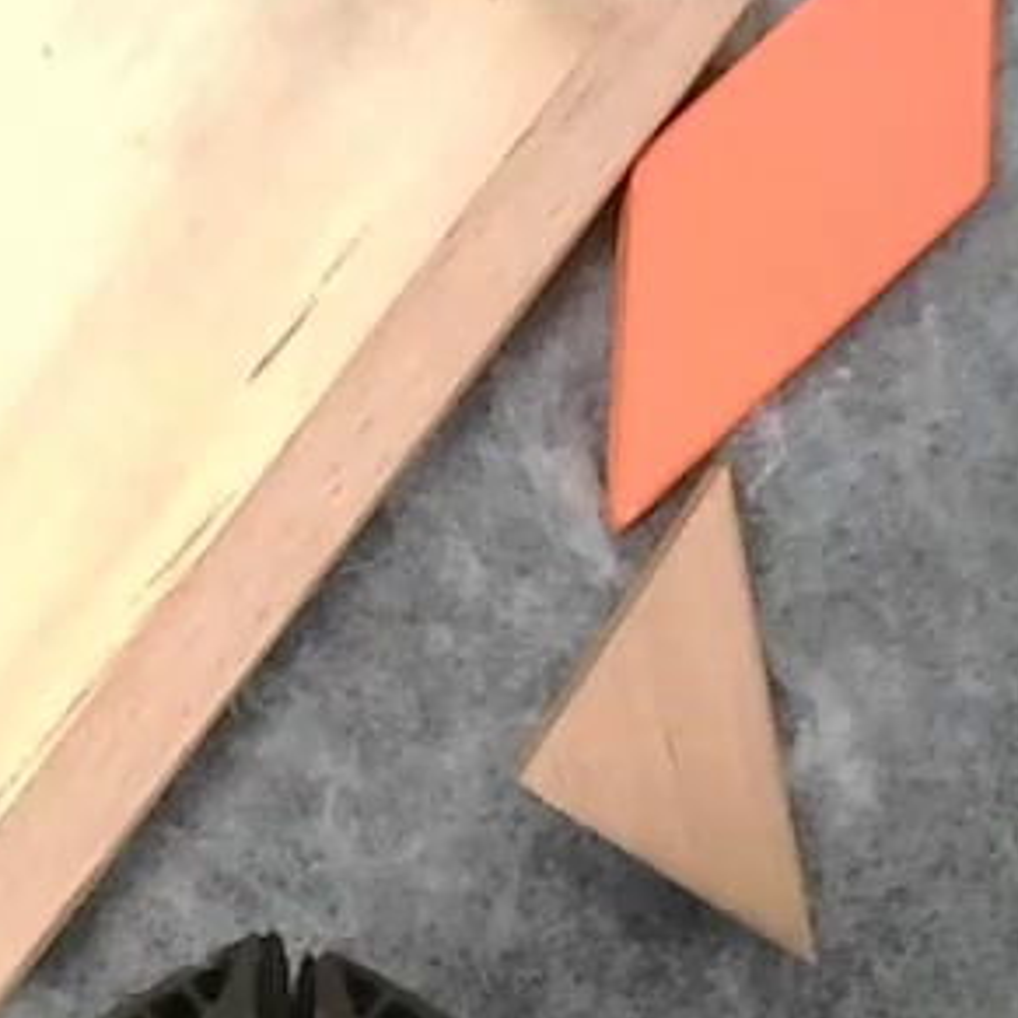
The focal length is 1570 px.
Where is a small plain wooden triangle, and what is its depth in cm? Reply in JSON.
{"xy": [683, 729], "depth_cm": 14.9}
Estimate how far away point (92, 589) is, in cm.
15.0
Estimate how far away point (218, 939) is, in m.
0.153
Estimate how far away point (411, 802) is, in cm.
15.5
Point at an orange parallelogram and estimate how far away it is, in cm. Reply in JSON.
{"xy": [806, 183], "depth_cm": 14.9}
